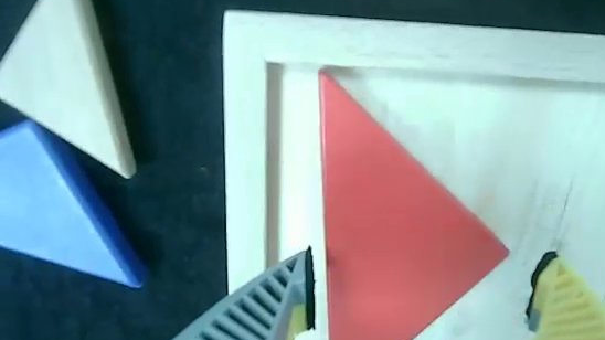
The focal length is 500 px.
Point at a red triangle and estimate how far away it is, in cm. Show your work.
Position in the image: (386, 252)
Endpoints: (326, 238), (491, 231)
Span in pixels = √((491 - 326)² + (238 - 231)²) = 165 px
Real span ≈ 4.4 cm
Depth = focal length × real span / span in pixels = 500 × 4.4 / 165 = 13.3 cm
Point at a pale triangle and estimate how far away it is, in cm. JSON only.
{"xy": [61, 64], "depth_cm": 11.2}
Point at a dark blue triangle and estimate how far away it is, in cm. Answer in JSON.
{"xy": [55, 209], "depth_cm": 12.2}
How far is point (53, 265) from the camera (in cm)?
13.5
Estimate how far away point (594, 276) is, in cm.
14.5
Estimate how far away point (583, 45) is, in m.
0.123
